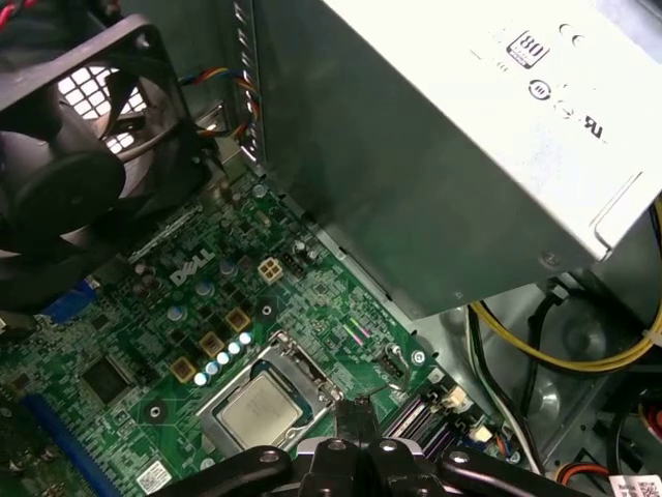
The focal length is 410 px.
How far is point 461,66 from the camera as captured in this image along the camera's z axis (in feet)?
0.359

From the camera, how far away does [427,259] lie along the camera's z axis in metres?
0.172

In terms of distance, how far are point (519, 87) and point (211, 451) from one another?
205mm

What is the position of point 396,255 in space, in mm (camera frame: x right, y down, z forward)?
(31, 1, 194)

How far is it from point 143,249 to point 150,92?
9.7 cm

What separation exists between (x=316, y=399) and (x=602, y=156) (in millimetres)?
167

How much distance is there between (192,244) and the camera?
9.15 inches

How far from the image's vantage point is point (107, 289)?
0.220m

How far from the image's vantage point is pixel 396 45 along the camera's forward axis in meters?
0.109

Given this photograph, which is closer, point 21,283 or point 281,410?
point 21,283

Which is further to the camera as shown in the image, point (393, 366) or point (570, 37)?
point (393, 366)

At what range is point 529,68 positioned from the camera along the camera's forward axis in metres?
0.111

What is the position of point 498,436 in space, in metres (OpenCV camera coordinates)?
(0.087, 0.096, 0.212)

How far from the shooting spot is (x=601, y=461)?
0.752 feet

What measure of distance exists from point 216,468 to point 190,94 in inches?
6.34

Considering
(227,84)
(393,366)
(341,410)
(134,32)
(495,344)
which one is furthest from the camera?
(495,344)

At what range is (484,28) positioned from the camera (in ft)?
0.372

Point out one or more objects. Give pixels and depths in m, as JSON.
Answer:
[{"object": "cpu", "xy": [260, 409], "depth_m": 0.208}, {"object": "grey power supply", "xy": [465, 155], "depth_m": 0.110}, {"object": "black fan", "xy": [72, 155], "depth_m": 0.122}]
